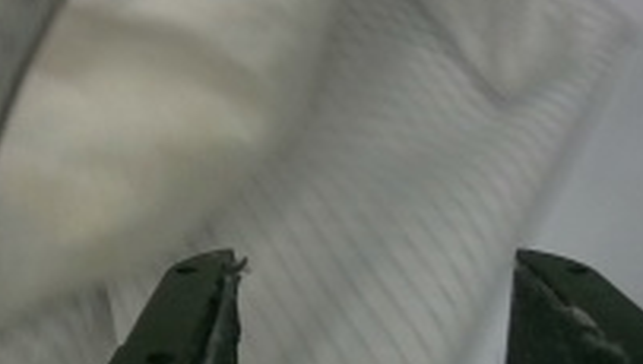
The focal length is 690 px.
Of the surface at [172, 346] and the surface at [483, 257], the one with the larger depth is the surface at [483, 257].
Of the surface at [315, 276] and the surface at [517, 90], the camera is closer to the surface at [315, 276].
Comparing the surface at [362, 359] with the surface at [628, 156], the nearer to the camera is the surface at [362, 359].
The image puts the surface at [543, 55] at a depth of 22.8 cm.
